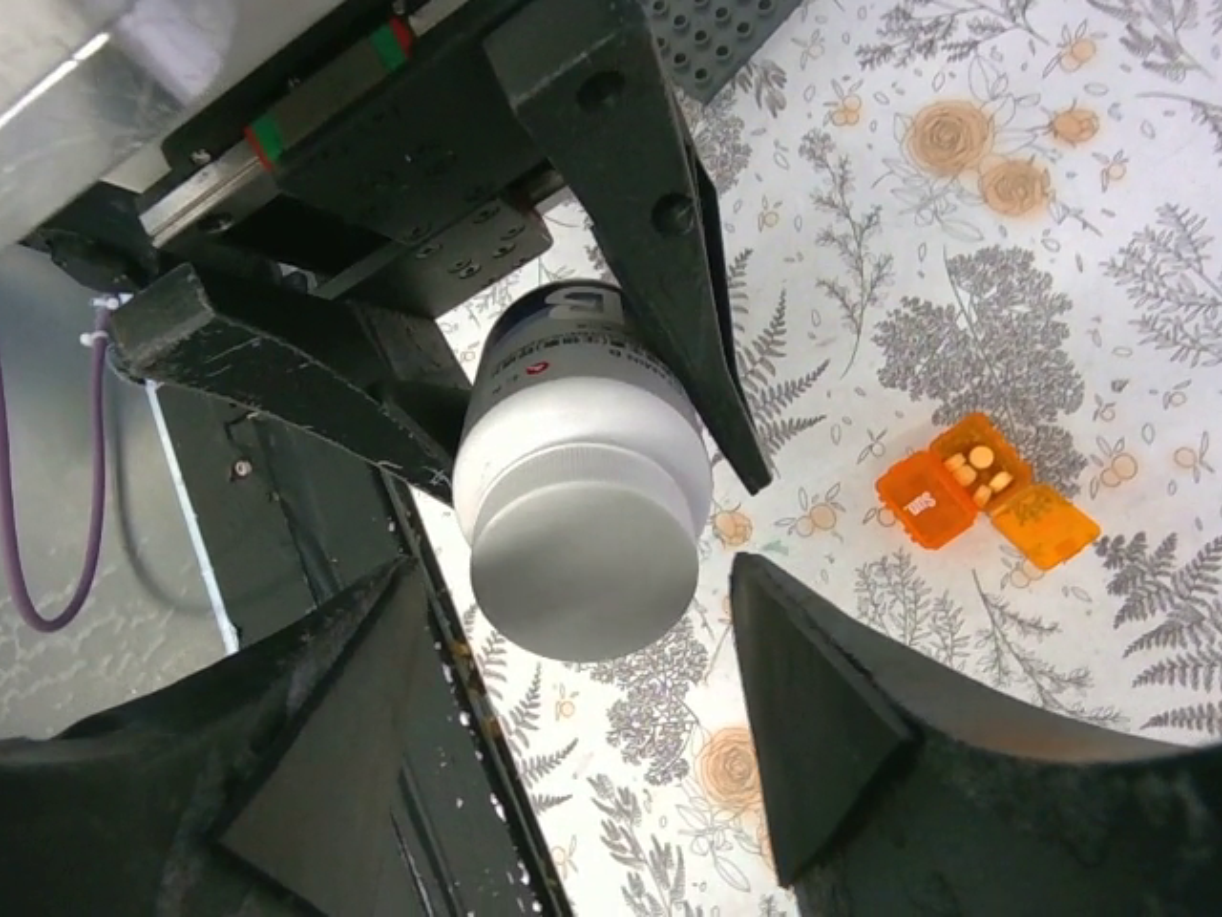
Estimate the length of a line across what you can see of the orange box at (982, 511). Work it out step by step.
True size ≈ 7.1 cm
Endpoints: (921, 451), (1042, 570)
Size in the image = √((1042 − 921)² + (570 − 451)²) = 170 px
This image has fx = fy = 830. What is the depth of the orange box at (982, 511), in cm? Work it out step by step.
Distance = focal length × true size / size in the image = 830 × 7.1 / 170 = 34.7 cm
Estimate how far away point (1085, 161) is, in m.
0.388
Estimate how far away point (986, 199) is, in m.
0.399
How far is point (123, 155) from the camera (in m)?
0.082
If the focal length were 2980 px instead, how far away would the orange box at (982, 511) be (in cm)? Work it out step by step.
Distance = focal length × true size / size in the image = 2980 × 7.1 / 170 = 124.5 cm
